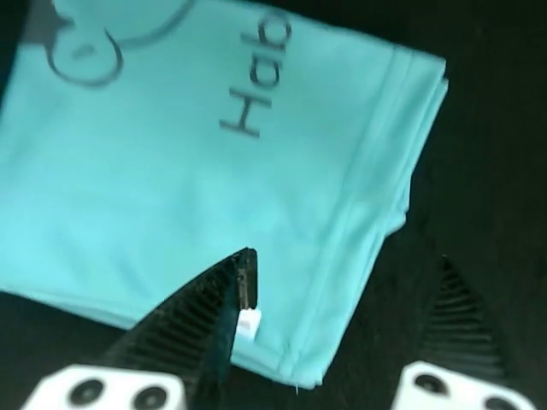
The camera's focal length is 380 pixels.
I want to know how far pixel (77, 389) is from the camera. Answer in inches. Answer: 2.9in
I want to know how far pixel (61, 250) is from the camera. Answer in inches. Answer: 7.0in
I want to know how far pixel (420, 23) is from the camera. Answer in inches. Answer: 6.6in
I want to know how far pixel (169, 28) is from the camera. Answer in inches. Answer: 7.0in
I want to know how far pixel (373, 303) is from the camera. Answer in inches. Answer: 7.3in
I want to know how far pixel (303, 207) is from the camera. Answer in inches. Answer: 7.1in
